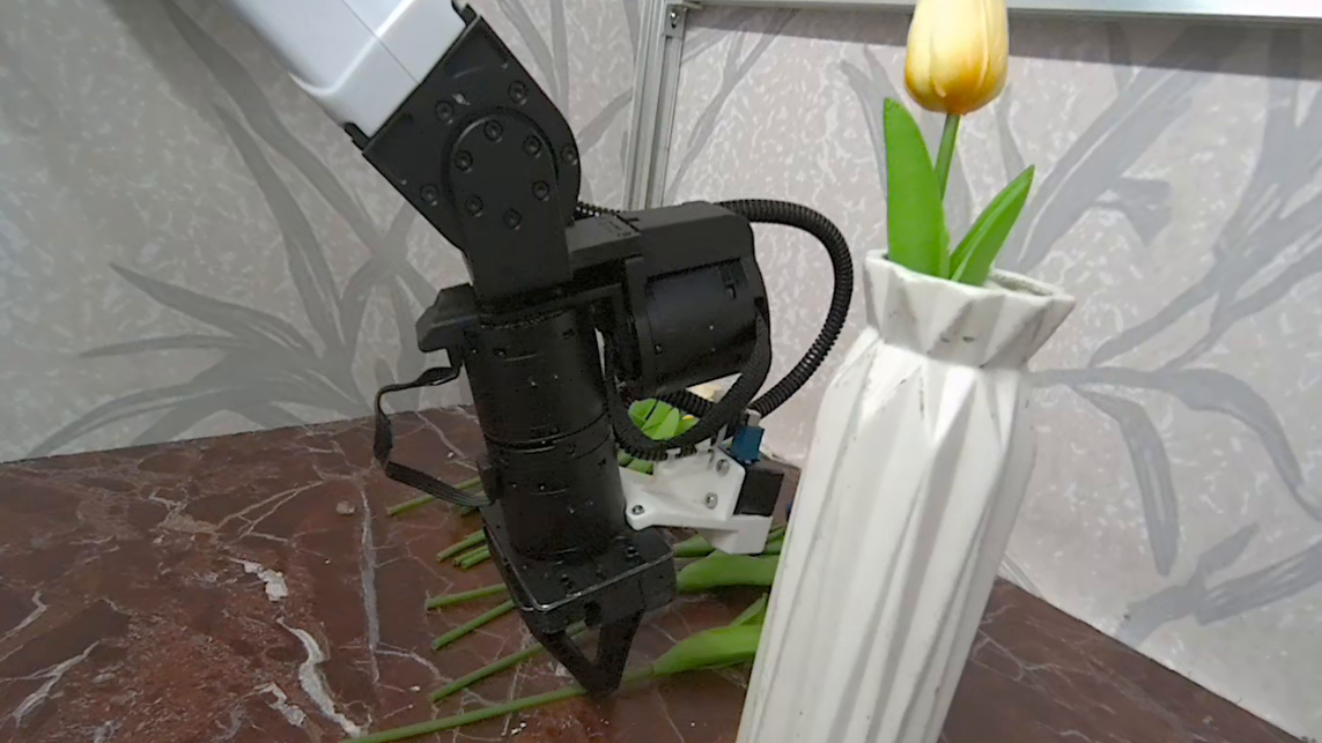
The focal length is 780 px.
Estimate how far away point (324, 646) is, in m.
0.426
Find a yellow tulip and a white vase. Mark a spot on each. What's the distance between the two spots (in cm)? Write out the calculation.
Yellow tulip: pixel (958, 28), depth: about 26.5 cm
White vase: pixel (920, 457), depth: about 26.9 cm
Difference in the image plane: about 13.7 cm
Depth difference = 26.9 - 26.5 = 0.4 cm
Straight-line distance = sqrt(difference in the image plane^2 + depth difference^2) = sqrt(13.7^2 + 0.4^2) = 13.7 cm
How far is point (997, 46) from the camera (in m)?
0.267
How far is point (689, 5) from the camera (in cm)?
80.0
